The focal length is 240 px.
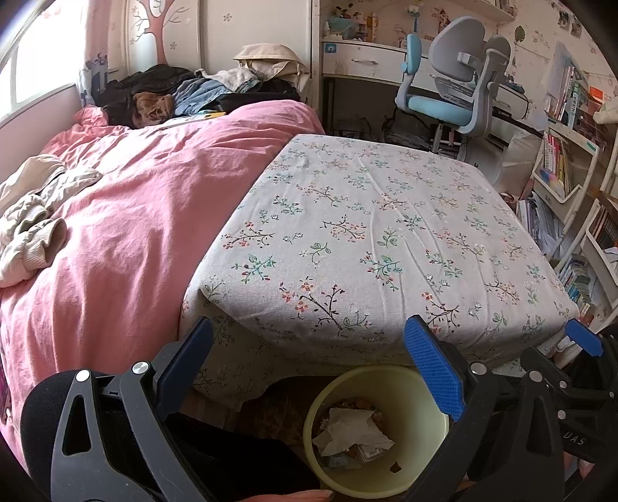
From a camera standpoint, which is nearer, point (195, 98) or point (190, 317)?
point (190, 317)

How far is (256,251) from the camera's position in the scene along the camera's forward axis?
253 millimetres

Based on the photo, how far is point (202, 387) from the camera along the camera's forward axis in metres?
0.246

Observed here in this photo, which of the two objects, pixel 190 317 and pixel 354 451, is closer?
pixel 190 317

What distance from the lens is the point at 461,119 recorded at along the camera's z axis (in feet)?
2.186

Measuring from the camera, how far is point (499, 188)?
31.23 inches

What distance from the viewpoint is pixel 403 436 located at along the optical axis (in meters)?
0.339

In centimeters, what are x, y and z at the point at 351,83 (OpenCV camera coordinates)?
(31.0, -119.5, 136.7)

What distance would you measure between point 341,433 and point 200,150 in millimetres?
597

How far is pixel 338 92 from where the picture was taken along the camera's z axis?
1433 millimetres

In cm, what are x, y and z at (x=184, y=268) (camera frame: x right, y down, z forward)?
(-13.6, 1.9, 23.8)

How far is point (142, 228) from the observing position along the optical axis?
0.807ft

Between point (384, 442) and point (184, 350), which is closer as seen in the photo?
point (184, 350)

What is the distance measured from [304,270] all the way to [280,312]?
4.9 centimetres

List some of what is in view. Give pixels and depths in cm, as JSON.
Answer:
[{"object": "white floral-print cloth", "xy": [370, 231], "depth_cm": 28.7}, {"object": "round pale-yellow plastic waste bin", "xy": [406, 390], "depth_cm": 34.0}, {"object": "pink duvet", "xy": [128, 216], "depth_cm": 25.5}, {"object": "grey-and-blue desk chair", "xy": [452, 80], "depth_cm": 61.4}]

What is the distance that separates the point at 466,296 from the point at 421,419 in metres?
0.265

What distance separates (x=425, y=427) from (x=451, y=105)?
1018 millimetres

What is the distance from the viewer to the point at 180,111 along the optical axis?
0.800 meters
